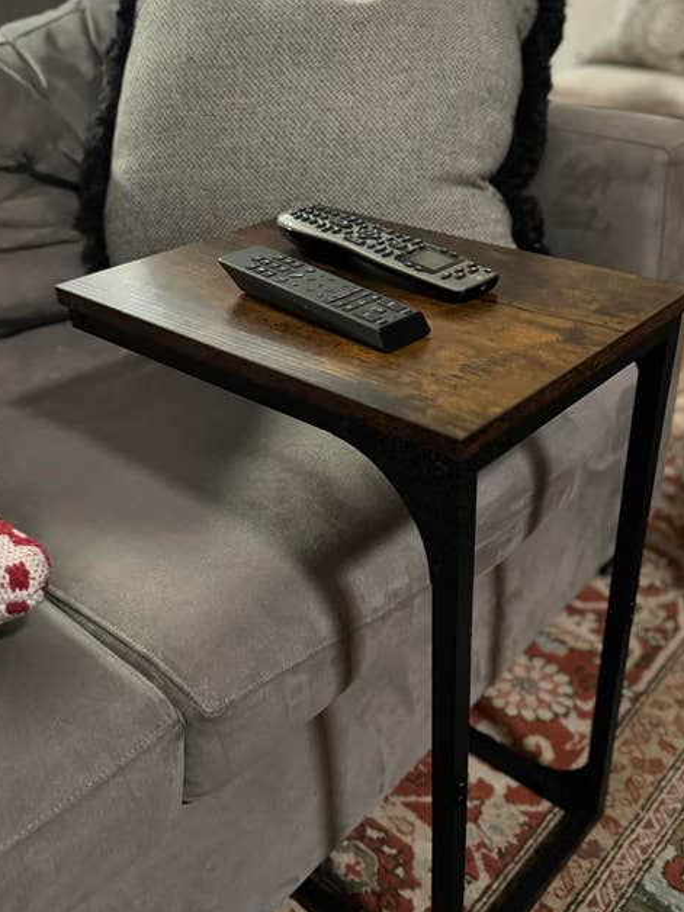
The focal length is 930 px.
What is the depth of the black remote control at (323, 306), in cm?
68.2
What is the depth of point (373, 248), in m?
0.743
